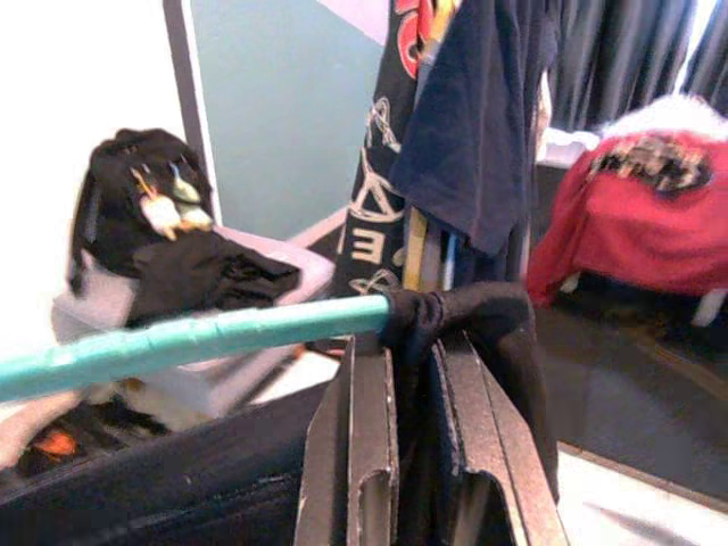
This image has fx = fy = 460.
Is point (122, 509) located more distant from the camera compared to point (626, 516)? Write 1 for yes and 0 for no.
0
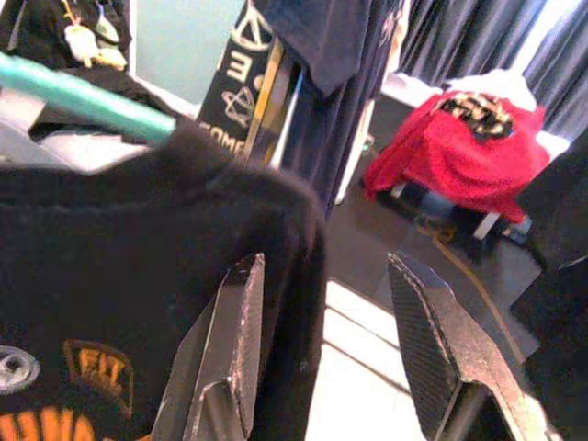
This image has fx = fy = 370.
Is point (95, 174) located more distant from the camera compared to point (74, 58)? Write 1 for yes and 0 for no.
0
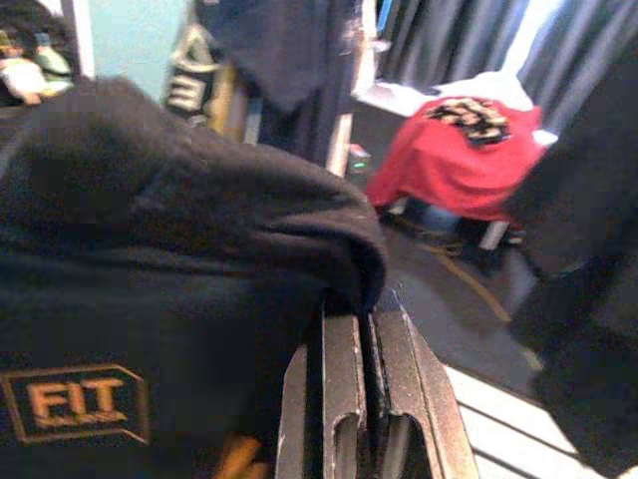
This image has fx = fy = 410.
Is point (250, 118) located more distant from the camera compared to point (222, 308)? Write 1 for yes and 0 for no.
1
